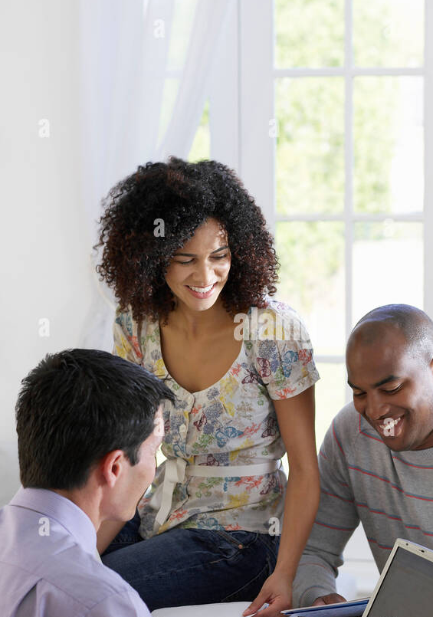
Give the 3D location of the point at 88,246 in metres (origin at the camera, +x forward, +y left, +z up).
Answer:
(3.36, 0.41, 0.20)

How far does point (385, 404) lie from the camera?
180 centimetres

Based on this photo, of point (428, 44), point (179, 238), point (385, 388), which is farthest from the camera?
point (428, 44)

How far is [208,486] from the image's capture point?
7.11 ft

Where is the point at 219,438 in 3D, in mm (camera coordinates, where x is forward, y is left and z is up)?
(2150, -6, -272)

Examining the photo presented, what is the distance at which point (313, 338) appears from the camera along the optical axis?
336 centimetres

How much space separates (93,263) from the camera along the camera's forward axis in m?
3.13

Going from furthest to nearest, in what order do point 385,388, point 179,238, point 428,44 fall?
point 428,44 > point 179,238 > point 385,388

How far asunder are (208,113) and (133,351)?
4.36 ft

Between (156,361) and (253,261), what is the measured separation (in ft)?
0.97

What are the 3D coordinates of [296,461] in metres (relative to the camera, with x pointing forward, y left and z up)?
(2.06, -0.16, -0.31)

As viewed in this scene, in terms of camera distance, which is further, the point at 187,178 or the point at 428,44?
the point at 428,44

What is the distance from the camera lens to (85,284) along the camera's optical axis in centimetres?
338

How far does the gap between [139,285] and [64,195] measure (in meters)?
1.31

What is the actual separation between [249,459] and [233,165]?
143 centimetres

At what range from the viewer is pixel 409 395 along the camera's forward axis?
1.79 metres

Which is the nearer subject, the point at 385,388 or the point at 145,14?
the point at 385,388

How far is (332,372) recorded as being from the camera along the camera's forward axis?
334 centimetres

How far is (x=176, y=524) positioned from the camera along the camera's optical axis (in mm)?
2174

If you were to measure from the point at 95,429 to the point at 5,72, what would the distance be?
2444 millimetres

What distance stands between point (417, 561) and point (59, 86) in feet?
8.00

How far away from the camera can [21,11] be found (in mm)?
3440
